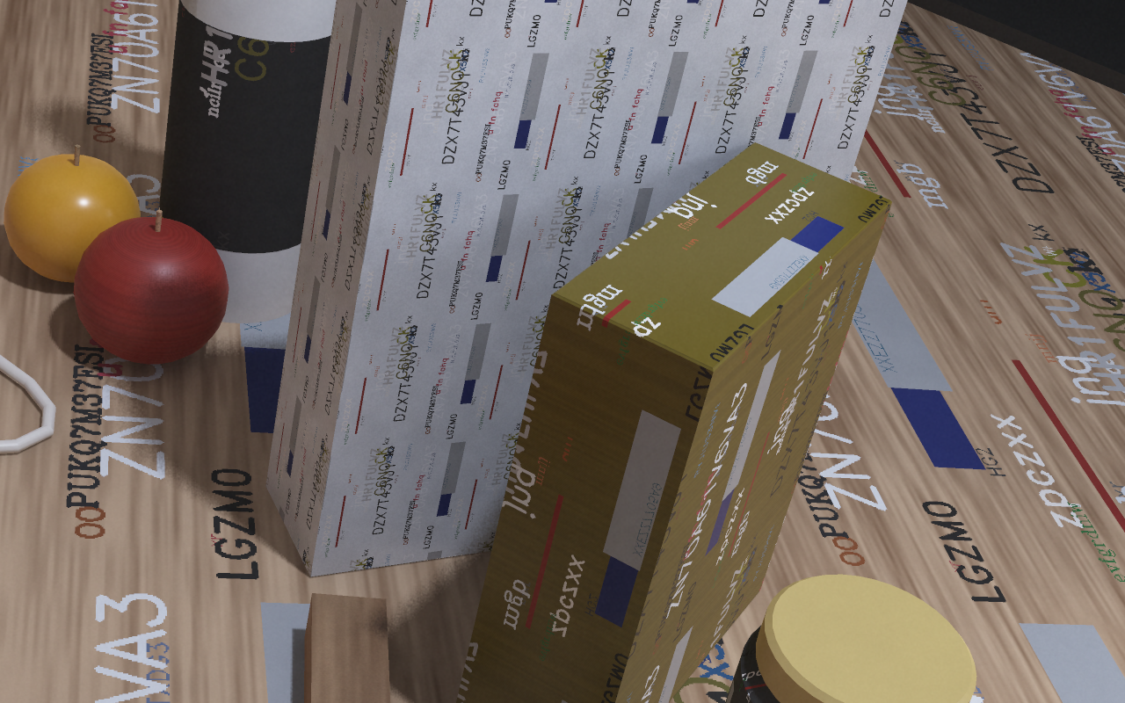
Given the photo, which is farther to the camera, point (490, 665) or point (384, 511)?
point (384, 511)

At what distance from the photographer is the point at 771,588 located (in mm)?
812

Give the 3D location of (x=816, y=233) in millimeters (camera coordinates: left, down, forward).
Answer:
(-91, -43, 667)

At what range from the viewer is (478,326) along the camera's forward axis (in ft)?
2.352

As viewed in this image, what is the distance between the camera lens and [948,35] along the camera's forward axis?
141.7cm

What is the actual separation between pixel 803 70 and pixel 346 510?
25.0cm

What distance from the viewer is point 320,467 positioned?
0.735 meters

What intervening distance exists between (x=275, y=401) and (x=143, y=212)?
172 mm

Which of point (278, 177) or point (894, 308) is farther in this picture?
point (894, 308)

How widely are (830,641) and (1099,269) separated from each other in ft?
2.058

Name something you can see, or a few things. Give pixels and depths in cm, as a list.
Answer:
- box (669, 435): 59.6 cm

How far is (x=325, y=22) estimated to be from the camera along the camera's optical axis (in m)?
0.829

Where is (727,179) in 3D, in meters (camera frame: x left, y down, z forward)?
(-0.061, -0.064, 0.689)

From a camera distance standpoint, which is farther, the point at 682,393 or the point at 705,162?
the point at 705,162

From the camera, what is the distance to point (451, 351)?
71.8cm

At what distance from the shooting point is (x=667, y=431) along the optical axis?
1.953 ft

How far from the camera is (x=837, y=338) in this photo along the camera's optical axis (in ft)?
2.368

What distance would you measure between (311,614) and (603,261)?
19.1 centimetres
